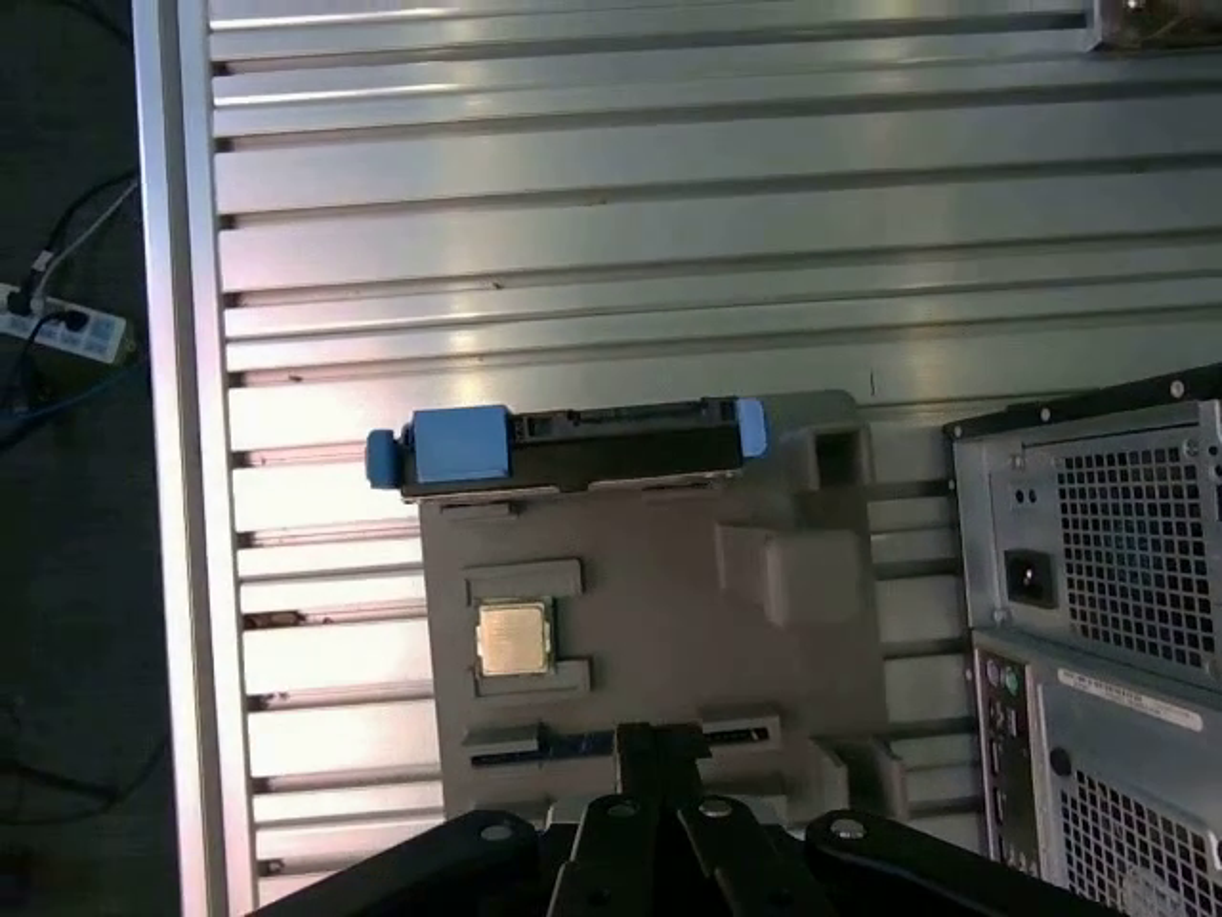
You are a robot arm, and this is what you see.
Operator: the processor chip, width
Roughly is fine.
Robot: 34 mm
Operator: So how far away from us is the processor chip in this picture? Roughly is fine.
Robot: 351 mm
